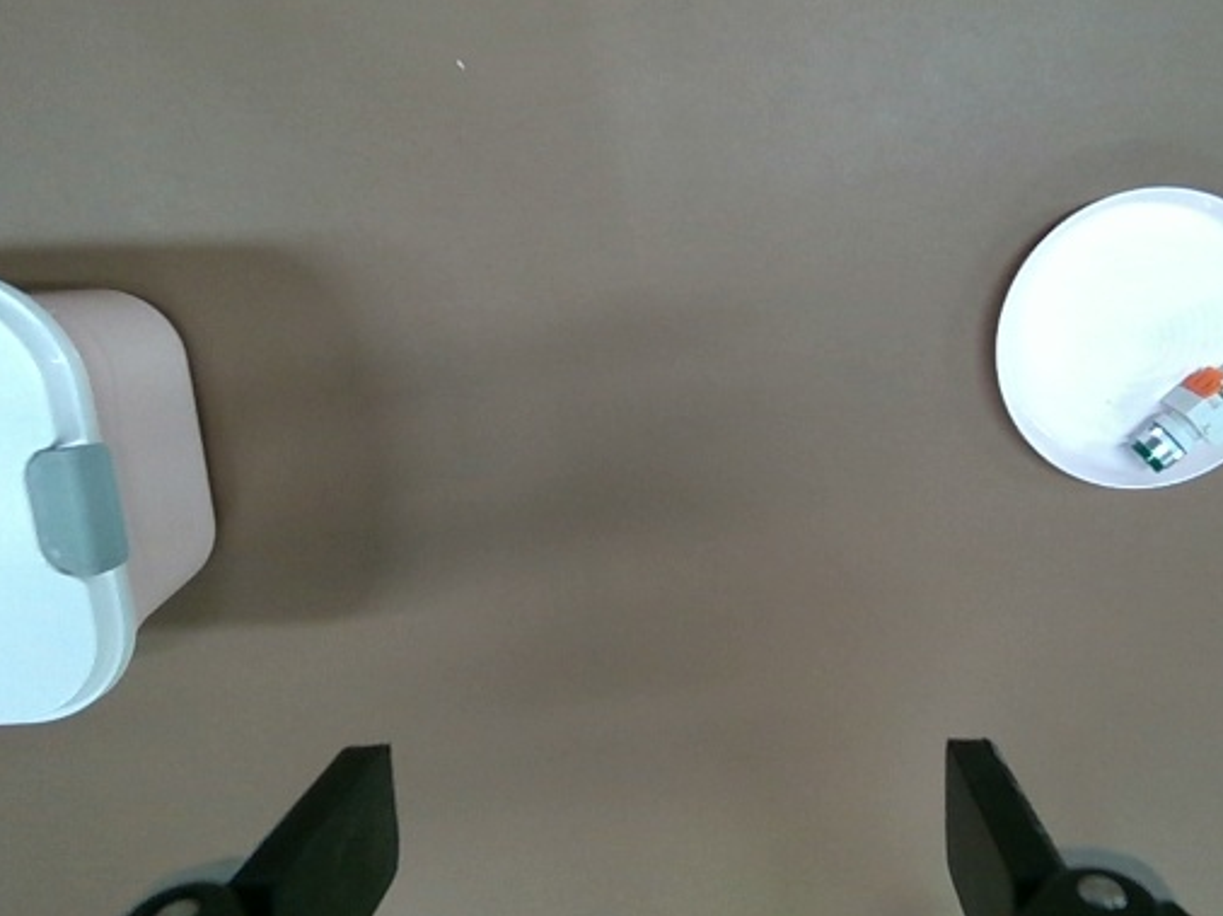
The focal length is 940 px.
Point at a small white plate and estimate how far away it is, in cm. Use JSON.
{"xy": [1158, 283], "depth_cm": 56.8}
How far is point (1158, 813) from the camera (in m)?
0.662
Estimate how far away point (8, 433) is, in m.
0.447
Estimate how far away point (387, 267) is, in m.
0.580
